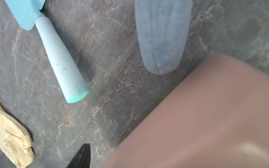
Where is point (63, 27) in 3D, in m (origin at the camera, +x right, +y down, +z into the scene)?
(-0.085, -0.063, 0.146)

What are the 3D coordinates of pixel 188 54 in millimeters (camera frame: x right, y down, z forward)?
(43, -22, 113)

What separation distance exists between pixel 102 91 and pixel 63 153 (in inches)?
5.69

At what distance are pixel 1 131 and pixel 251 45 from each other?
0.448 m

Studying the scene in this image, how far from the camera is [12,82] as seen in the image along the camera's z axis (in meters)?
0.217

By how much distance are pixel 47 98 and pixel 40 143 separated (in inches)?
4.07

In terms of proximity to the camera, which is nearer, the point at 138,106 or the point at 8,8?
the point at 138,106

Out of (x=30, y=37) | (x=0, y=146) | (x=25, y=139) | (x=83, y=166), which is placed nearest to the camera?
(x=83, y=166)

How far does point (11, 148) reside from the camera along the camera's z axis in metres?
0.260

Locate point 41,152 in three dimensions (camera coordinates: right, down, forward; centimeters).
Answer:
(-18.1, 12.4, 24.2)

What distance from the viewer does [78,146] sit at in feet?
0.638

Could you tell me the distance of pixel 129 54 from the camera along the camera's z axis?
0.129 metres

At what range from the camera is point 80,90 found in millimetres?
127

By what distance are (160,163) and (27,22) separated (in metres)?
0.205

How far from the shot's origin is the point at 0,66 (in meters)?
0.217

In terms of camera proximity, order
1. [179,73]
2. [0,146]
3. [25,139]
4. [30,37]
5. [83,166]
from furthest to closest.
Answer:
[0,146], [25,139], [30,37], [179,73], [83,166]

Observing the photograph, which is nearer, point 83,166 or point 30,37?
point 83,166

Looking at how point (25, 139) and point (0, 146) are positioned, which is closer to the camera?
point (25, 139)

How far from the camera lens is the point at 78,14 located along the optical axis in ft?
0.442

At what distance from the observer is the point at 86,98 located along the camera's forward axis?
16.4 centimetres

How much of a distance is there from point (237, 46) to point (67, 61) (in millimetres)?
144

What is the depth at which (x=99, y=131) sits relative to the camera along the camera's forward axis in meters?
0.170
